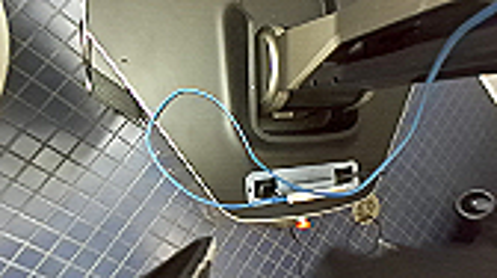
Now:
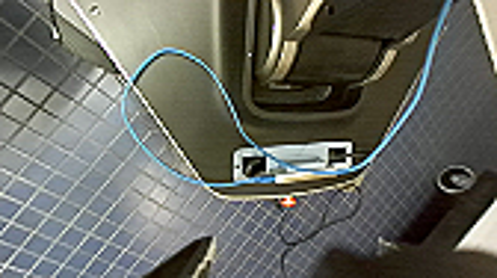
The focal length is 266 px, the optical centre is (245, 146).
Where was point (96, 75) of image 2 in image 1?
[117, 125]
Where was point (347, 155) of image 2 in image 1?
[354, 175]
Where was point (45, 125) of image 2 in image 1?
[71, 174]
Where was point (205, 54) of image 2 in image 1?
[216, 91]
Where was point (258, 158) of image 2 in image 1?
[269, 181]
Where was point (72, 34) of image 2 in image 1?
[105, 83]
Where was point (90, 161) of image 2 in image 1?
[110, 206]
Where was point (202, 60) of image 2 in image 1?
[214, 96]
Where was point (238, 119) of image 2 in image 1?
[249, 146]
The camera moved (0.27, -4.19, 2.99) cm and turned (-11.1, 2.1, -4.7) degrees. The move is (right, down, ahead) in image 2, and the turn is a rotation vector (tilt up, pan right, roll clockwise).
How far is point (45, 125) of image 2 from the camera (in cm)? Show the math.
Match in image 1: (71, 174)
Lens distortion: small
Corrected for the turn = (71, 174) rotated by (11.1, -2.1, 4.7) degrees = (56, 107)
Disparity in y = 107 - 125 = -18 px
Pixels from centre = 107 - 146 = -39 px
Depth = (focal length × move down - pixels from centre × move ahead) / disparity = (266 × (-4.19) - (-39) × 2.99) / (-18) = (-1114.54 - (-116.61)) / (-18) = -997.93 / (-18) = 55.4 cm
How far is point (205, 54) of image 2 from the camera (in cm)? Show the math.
Match in image 1: (216, 91)
Lens distortion: small
Corrected for the turn = (216, 91) rotated by (11.1, -2.1, 4.7) degrees = (211, 31)
Disparity in y = 31 - 54 = -23 px
Pixels from centre = 31 - 146 = -115 px
Depth = (focal length × move down - pixels from centre × move ahead) / disparity = (266 × (-4.19) - (-115) × 2.99) / (-23) = (-1114.54 - (-343.85)) / (-23) = -770.69 / (-23) = 33.5 cm
